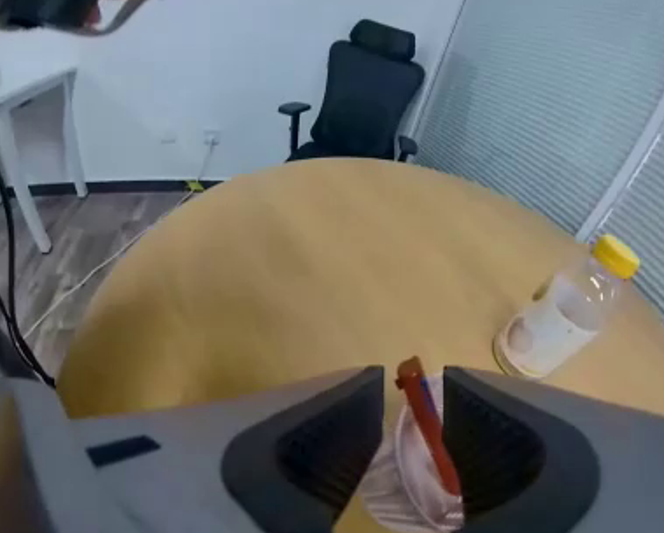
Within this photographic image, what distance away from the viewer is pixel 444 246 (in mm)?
391

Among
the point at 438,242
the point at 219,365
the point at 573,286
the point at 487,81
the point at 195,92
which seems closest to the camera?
the point at 573,286

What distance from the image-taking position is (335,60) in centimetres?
118.8

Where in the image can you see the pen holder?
[389,486]

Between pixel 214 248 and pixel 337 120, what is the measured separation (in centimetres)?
130.2

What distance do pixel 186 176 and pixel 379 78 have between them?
4.216 ft

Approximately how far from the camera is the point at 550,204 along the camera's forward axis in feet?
2.098

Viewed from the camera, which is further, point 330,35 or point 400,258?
point 330,35

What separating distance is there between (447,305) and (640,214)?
65.0 centimetres

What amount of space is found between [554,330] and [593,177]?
2.305ft

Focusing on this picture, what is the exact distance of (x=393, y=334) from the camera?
0.267 meters

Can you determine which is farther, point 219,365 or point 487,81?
point 487,81

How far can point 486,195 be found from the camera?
1.977 feet

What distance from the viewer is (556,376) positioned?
0.233 metres

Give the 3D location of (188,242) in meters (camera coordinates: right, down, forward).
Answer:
(-0.169, -0.024, 0.309)

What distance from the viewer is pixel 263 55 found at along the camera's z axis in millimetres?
1172

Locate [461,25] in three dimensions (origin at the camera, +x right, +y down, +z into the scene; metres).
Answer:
(0.575, -1.212, 0.890)

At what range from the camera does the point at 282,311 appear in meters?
0.269
